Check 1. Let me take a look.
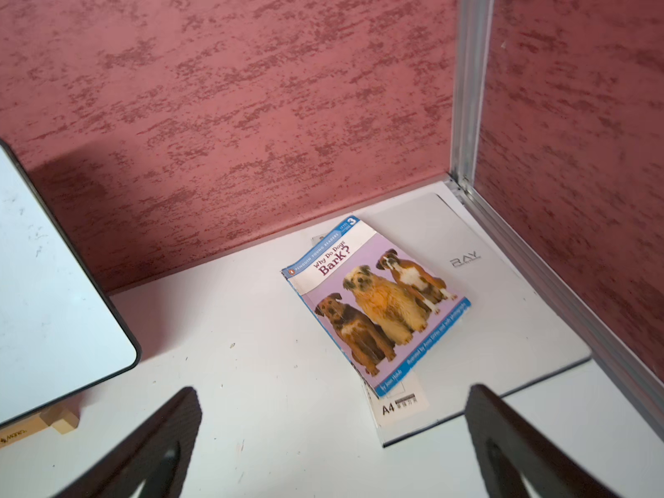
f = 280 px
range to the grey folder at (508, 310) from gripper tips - 320 mm
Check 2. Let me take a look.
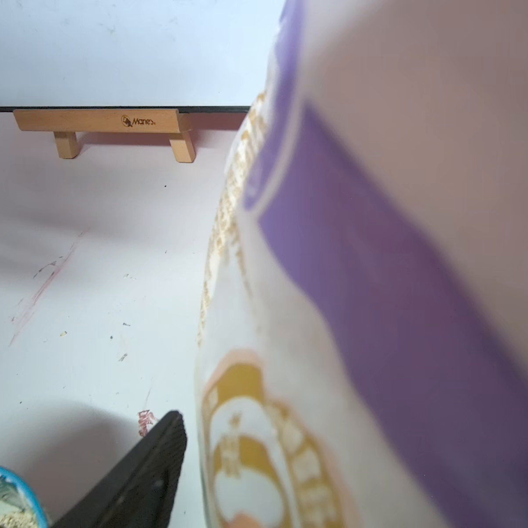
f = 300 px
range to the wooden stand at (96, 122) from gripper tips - 341 mm
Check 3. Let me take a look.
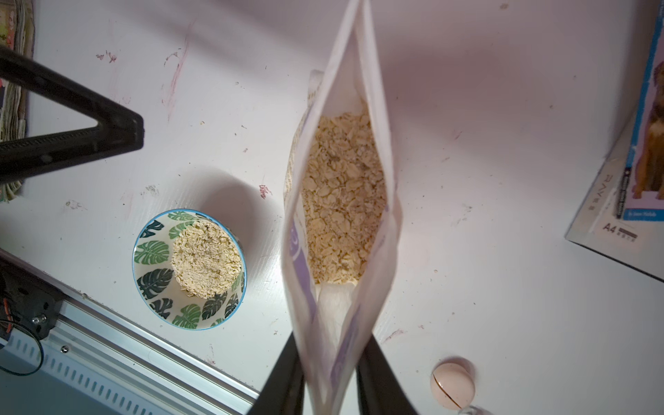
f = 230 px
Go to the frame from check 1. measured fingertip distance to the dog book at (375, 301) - 279 mm
